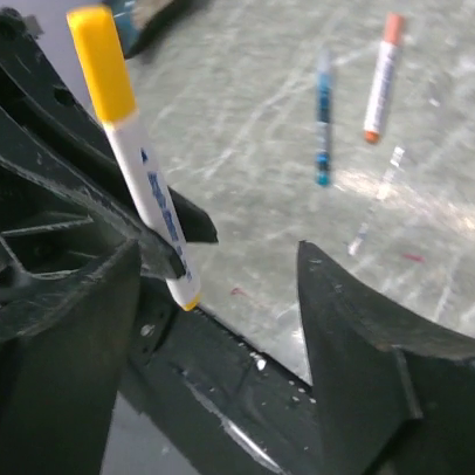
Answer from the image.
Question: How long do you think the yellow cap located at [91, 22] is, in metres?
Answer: around 0.03 metres

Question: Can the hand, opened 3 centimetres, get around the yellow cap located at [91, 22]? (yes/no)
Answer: yes

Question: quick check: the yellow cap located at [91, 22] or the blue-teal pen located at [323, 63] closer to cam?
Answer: That's the yellow cap.

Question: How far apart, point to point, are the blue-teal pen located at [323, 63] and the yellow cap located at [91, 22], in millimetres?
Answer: Estimated: 375 millimetres.

